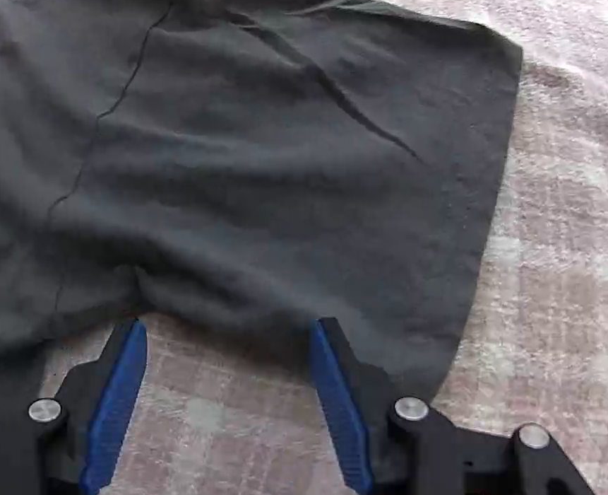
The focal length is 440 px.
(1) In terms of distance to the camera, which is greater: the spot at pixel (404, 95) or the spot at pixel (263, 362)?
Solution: the spot at pixel (404, 95)
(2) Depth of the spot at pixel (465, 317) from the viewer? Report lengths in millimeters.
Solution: 145 mm
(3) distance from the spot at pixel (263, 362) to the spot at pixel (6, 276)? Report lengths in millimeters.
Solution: 120 mm
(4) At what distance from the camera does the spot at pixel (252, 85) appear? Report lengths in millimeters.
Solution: 183 mm
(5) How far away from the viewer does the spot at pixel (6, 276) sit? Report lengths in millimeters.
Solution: 159 mm
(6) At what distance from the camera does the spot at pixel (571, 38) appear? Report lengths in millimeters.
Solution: 186 mm
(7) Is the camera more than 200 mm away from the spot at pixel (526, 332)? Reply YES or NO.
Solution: NO
